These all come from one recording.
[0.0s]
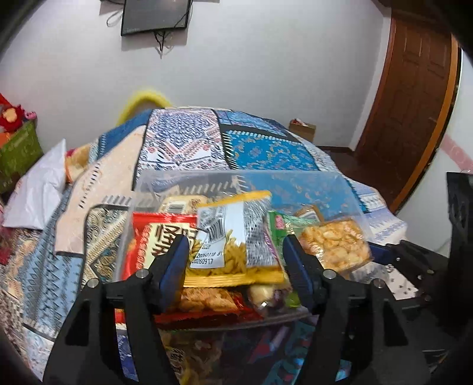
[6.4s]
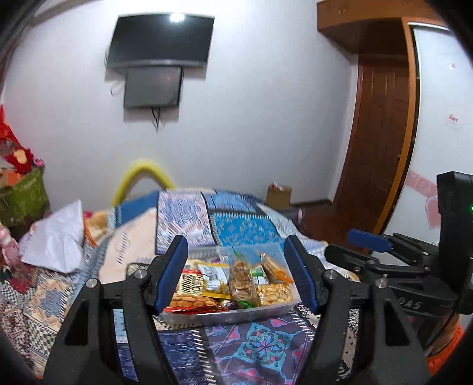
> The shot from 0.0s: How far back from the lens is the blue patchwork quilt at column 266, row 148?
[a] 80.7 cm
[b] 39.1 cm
[b] 39.1 cm
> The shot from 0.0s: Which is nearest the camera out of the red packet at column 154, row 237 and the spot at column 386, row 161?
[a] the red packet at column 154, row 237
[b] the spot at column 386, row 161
[a] the red packet at column 154, row 237
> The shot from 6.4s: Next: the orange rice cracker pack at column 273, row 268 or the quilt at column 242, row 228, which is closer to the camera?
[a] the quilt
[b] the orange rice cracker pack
[b] the orange rice cracker pack
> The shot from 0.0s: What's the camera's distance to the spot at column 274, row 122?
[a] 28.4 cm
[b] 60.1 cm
[b] 60.1 cm
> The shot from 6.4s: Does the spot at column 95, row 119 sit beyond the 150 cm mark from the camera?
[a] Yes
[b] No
[b] No
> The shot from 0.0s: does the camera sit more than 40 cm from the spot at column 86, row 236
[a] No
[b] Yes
[a] No
